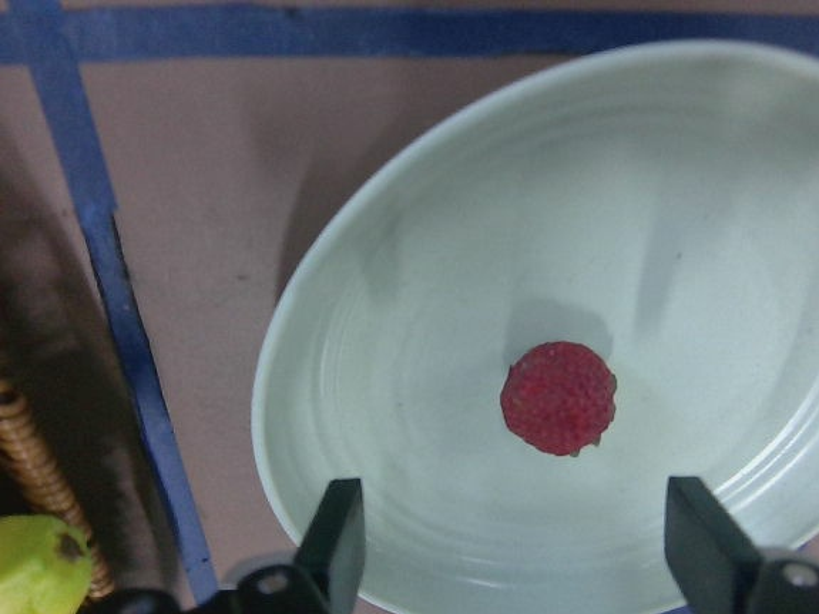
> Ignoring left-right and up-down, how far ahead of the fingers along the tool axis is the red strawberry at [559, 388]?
In the pointing direction, the distance still to close between the jaws and the red strawberry at [559, 388] is 3.5 centimetres.
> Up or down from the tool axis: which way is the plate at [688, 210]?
In the tool frame, pointing straight at the plate at [688, 210] requires the gripper to move up.
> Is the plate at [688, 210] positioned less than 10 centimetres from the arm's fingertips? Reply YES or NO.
YES.
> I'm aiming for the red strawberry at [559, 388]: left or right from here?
To center on the red strawberry at [559, 388], the arm must translate right.
